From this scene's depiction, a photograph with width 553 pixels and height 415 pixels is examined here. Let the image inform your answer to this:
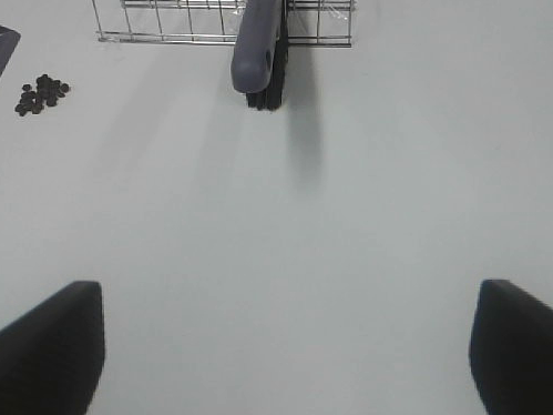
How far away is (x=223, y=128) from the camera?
54.5cm

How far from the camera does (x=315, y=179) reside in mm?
494

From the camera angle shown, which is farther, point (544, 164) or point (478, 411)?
point (544, 164)

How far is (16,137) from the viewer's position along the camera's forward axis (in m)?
0.550

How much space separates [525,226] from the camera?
1.472 feet

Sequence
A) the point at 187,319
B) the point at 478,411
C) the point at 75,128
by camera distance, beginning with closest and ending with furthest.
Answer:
the point at 478,411, the point at 187,319, the point at 75,128

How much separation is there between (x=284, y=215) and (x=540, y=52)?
0.358 meters

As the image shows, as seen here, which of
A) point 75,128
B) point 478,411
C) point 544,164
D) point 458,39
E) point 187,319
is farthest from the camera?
point 458,39

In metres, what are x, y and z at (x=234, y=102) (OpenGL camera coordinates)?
(-0.044, 0.109, -0.570)

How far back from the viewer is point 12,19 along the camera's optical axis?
691mm

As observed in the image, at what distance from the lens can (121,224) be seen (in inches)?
18.55

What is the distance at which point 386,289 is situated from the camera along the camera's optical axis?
0.418 m

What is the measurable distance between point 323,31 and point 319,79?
0.302 feet

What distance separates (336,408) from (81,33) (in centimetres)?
52.7

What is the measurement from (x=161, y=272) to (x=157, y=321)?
0.042 meters

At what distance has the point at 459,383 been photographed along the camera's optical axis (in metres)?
0.371

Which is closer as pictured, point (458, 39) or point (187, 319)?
point (187, 319)

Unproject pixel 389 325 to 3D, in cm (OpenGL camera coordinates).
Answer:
(8.0, -8.4, -39.9)

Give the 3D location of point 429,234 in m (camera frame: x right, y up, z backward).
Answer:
(0.124, -0.022, -0.448)

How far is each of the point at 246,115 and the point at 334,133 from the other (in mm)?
92

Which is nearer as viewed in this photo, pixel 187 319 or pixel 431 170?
pixel 187 319

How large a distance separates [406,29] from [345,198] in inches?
10.86

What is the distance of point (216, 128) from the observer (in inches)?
21.48
